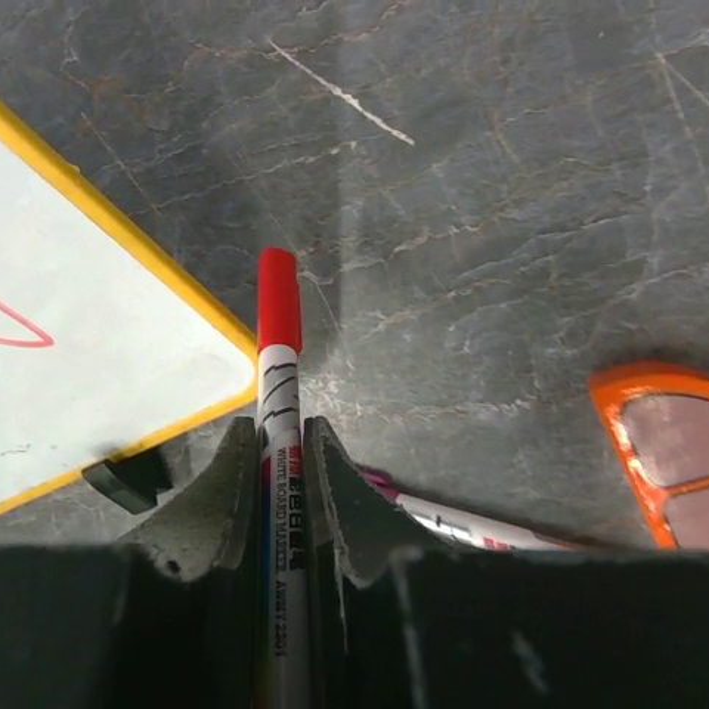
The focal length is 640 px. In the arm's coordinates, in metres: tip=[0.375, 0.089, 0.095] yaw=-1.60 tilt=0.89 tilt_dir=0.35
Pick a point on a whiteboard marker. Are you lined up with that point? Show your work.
Whiteboard marker: at (282, 663)
Spot straight below the gripper: (387, 388)
Gap right in the image ≈ 0.025 m, after correcting for the viewing angle (in raw pixels, the point is left of the landing spot)
Gap up in the image ≈ -0.022 m
Image right, in the arm's axes = (cos(yaw), sin(yaw)) = (cos(-1.60), sin(-1.60)) = (-0.029, -1.000)
Image up, in the arm's axes = (-sin(yaw), cos(yaw)) = (1.000, -0.029)
Move = gap right × image right + gap up × image up = 0.025 × (-0.029, -1.000) + (-0.022) × (1.000, -0.029) = (-0.023, -0.024) m
Target = tip + move = (0.375, 0.089) + (-0.023, -0.024) = (0.352, 0.065) m
Distance to move = √((-0.023)² + (-0.024)²) = 0.033 m
Lined up (within 0.02 m)? 0.033 ≥ 0.02, so no
